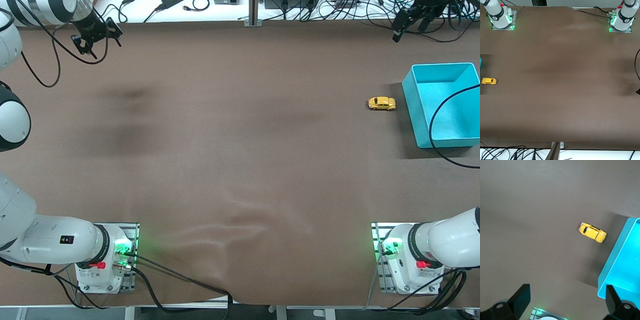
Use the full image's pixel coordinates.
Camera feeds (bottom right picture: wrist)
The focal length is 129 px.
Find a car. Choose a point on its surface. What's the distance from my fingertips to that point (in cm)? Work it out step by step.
Where the fingertips would meet: pixel (569, 287), depth ≈ 16.4 cm
Car: pixel (592, 232), depth ≈ 49.1 cm
Ahead = object depth - fingertip depth = 49.1 - 16.4 = 32.7 cm
Right of the fingertips ≈ 6.8 cm
Down from the fingertips ≈ -8.9 cm
Straight-line distance = sqrt(ahead^2 + right^2 + down^2) = sqrt(32.7^2 + 6.8^2 + (-8.9)^2) = 34.6 cm
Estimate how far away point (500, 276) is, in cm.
60.7
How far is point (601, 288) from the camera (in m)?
0.530
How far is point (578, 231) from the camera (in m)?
0.521
